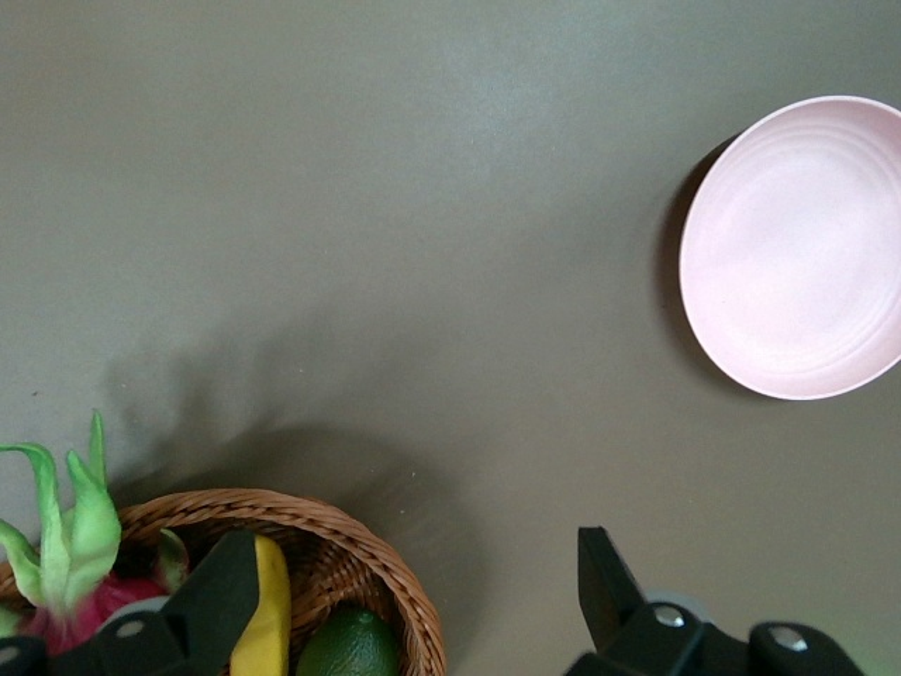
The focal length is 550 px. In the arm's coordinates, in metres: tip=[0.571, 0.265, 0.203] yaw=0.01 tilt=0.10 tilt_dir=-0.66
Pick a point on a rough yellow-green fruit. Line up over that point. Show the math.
Rough yellow-green fruit: pixel (355, 644)
Where the gripper would land: (410, 377)
Offset right in the picture ≈ -0.038 m
Offset up in the picture ≈ -0.146 m
Picture right, in the arm's axes = (cos(yaw), sin(yaw)) = (cos(0.01), sin(0.01)) = (1.000, 0.010)
Picture up, in the arm's axes = (-sin(yaw), cos(yaw)) = (-0.010, 1.000)
Move = offset right * picture right + offset up * picture up = -0.038 * (1.000, 0.010) + (-0.146) * (-0.010, 1.000) = (-0.037, -0.146) m
New position = tip + move = (0.571, 0.265) + (-0.037, -0.146) = (0.534, 0.119) m
Length of the move = sqrt((-0.037)^2 + (-0.146)^2) = 0.151 m
Already lined up (within 0.02 m)? 0.151 >= 0.02, so no
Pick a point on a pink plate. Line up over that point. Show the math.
Pink plate: pixel (790, 257)
Where the gripper would land: (410, 377)
Offset right in the picture ≈ 0.262 m
Offset up in the picture ≈ 0.075 m
Picture right, in the arm's axes = (cos(yaw), sin(yaw)) = (cos(0.01), sin(0.01)) = (1.000, 0.010)
Picture up, in the arm's axes = (-sin(yaw), cos(yaw)) = (-0.010, 1.000)
Move = offset right * picture right + offset up * picture up = 0.262 * (1.000, 0.010) + 0.075 * (-0.010, 1.000) = (0.261, 0.078) m
New position = tip + move = (0.571, 0.265) + (0.261, 0.078) = (0.832, 0.343) m
Length of the move = sqrt(0.261^2 + 0.078^2) = 0.272 m
Already lined up (within 0.02 m)? 0.272 >= 0.02, so no
